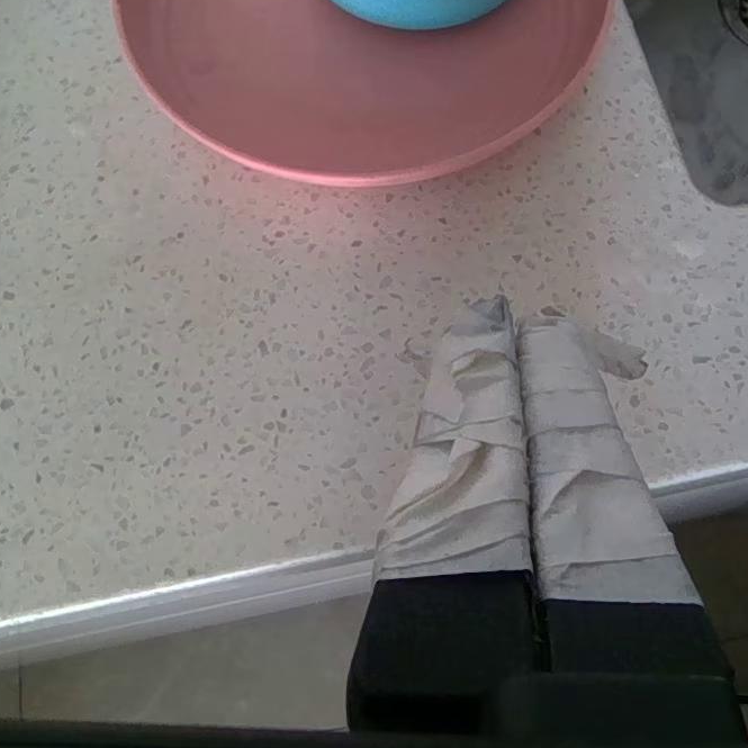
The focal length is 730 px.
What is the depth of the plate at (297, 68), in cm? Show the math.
True size ≈ 16.4 cm
Opposite edges: (132, 68), (588, 68)
Size in pixels = 588 − 132 = 456 px
Distance from the camera = focal length × true size / size in pixels = 730 × 16.4 / 456 = 26.3 cm
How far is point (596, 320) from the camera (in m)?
0.265
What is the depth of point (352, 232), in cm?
27.8
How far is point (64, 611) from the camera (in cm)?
23.8
